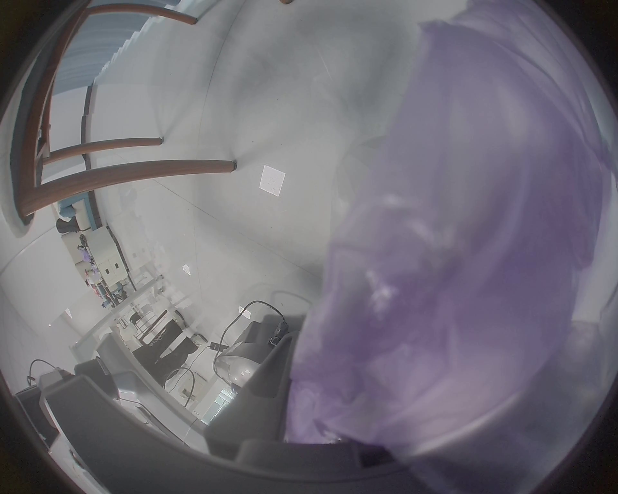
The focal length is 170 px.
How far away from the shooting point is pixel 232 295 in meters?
0.595

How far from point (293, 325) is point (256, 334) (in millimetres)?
135

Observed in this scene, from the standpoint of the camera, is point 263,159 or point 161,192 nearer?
point 263,159

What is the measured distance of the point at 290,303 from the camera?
489mm

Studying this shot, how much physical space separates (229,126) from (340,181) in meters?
0.288

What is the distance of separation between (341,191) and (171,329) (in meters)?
1.654

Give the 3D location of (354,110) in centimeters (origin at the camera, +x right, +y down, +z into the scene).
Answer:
(7.7, -23.0, 22.7)

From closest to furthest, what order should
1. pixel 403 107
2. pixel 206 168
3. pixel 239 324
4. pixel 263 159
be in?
pixel 403 107 → pixel 206 168 → pixel 263 159 → pixel 239 324

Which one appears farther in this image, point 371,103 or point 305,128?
point 305,128

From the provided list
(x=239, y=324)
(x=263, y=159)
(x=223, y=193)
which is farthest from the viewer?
(x=239, y=324)

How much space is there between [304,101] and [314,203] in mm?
197

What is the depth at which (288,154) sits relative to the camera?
30.1 centimetres

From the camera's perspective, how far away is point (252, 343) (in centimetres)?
38.8

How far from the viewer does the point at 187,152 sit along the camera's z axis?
0.381 metres

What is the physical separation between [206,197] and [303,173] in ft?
1.023

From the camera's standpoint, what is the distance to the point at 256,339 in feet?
1.377

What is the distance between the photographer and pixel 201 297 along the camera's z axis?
0.735 meters

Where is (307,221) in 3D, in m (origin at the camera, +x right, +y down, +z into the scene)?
(-0.002, -0.055, 0.352)

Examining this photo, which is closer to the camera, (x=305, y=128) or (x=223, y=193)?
(x=305, y=128)

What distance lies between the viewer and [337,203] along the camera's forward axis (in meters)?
0.312

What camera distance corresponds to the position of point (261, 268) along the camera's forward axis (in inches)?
18.28

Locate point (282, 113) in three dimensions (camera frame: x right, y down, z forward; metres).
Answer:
(-0.050, -0.258, 0.266)

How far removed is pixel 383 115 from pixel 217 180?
0.402 metres
